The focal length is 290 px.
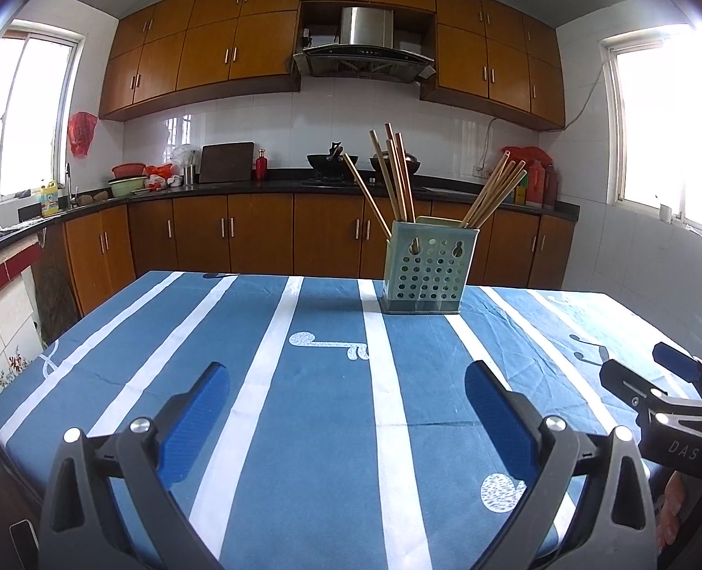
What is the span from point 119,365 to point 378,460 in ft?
0.986

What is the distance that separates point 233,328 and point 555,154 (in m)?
2.454

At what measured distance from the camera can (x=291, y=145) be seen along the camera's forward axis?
1829 millimetres

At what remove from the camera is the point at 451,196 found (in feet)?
4.898

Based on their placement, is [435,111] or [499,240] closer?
[499,240]

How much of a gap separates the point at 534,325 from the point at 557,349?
7.7cm

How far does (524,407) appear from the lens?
0.236 feet

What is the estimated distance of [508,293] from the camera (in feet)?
1.779

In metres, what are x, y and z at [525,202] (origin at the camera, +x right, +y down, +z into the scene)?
(1.290, -0.613, 1.762)

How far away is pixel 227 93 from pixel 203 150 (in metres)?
0.464

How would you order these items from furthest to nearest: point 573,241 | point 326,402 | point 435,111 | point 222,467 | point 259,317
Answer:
point 435,111 → point 573,241 → point 259,317 → point 326,402 → point 222,467

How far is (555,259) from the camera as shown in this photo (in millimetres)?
1620

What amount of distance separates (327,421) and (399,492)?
89mm

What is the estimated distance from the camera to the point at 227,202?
1.414m

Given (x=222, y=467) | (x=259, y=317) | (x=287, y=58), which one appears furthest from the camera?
(x=287, y=58)

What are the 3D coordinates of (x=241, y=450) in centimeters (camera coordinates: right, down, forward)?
(-8.6, 13.1, 18.6)

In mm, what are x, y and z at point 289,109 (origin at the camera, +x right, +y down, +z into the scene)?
(-439, -1257, 1730)

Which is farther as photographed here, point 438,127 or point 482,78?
point 438,127

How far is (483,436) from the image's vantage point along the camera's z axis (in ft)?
0.688

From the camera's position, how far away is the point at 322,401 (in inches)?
9.88

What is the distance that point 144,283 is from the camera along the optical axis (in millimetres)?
459

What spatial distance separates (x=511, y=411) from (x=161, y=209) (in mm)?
1840

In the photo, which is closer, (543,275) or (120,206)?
(120,206)
